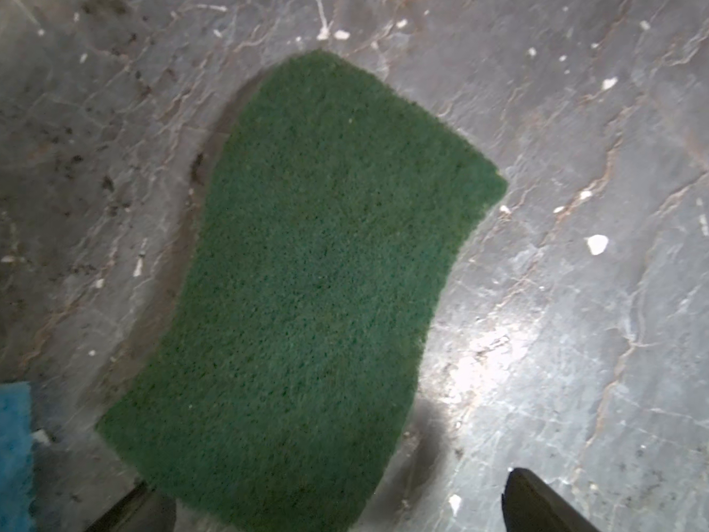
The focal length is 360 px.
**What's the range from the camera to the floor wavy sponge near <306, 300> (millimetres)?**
110 mm

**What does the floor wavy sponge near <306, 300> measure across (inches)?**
3.3 in

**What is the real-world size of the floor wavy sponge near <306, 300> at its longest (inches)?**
5.4 in

